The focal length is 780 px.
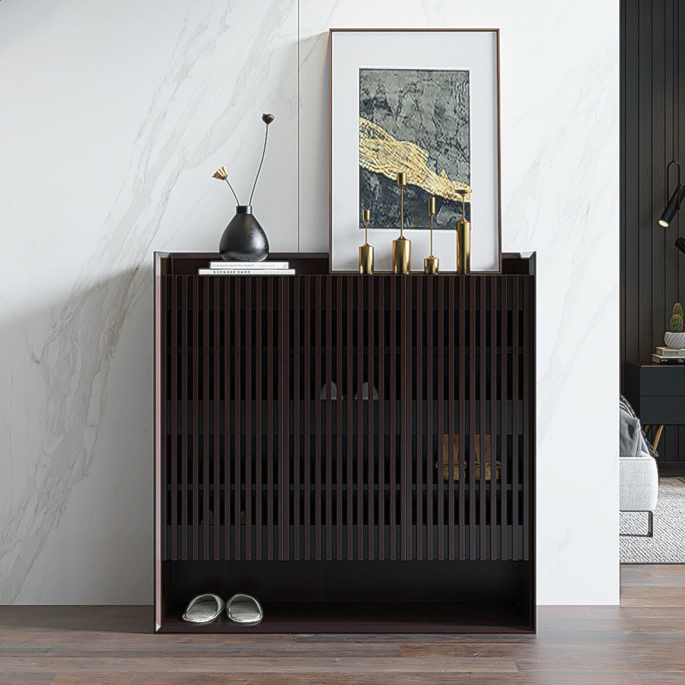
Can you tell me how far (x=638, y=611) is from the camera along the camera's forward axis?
2.67 m

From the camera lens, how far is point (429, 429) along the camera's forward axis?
2477mm

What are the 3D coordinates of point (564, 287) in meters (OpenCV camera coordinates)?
(0.78, -0.19, 2.75)

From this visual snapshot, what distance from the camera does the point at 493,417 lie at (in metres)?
2.48

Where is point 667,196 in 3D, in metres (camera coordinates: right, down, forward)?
(2.28, -1.03, 5.49)

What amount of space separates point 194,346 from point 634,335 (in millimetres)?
3950

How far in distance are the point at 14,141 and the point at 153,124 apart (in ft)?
1.60

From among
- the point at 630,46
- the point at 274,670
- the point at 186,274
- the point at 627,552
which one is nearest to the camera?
the point at 274,670

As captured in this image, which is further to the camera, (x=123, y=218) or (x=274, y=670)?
(x=123, y=218)

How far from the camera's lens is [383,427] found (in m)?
2.49

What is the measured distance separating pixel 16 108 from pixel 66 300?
0.69 metres

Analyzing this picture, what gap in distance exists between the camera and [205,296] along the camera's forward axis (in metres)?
2.47

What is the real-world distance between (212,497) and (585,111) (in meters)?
1.84

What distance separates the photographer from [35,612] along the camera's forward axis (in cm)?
271

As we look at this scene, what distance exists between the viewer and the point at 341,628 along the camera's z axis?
2500 millimetres

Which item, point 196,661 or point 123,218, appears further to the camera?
point 123,218

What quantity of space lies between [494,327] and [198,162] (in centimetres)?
118

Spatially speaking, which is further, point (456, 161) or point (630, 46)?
point (630, 46)

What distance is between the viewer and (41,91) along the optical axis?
272 cm

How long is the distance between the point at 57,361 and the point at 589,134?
203 centimetres

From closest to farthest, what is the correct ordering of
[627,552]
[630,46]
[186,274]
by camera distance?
[186,274] → [627,552] → [630,46]

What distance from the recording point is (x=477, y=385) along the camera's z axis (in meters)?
2.53

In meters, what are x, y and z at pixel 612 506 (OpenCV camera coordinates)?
(0.96, 0.58, 2.77)
